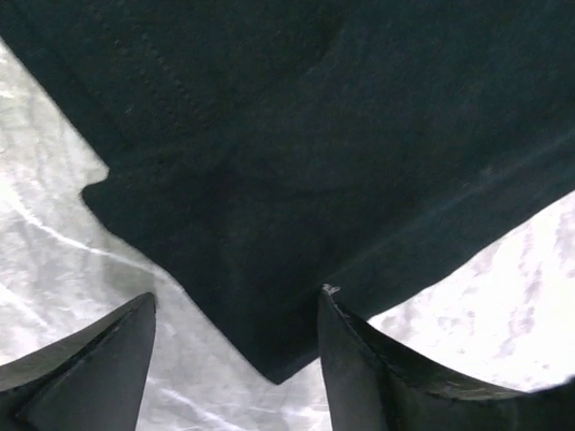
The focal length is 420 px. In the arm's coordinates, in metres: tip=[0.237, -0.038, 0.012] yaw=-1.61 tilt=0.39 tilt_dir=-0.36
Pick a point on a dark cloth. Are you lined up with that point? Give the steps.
Dark cloth: pixel (295, 144)
Where the gripper would land: (233, 299)
Gap right in the image ≈ 0.019 m
Gap up in the image ≈ 0.055 m
Image right, in the arm's axes = (cos(yaw), sin(yaw)) = (cos(-1.61), sin(-1.61)) = (-0.039, -0.999)
Image up, in the arm's axes = (-sin(yaw), cos(yaw)) = (0.999, -0.039)
Move = gap right * image right + gap up * image up = 0.019 * (-0.039, -0.999) + 0.055 * (0.999, -0.039) = (0.054, -0.021) m
New position = tip + move = (0.237, -0.038) + (0.054, -0.021) = (0.291, -0.059) m
Length of the move = sqrt(0.054^2 + (-0.021)^2) = 0.058 m
Lined up (within 0.02 m)? 0.058 >= 0.02, so no
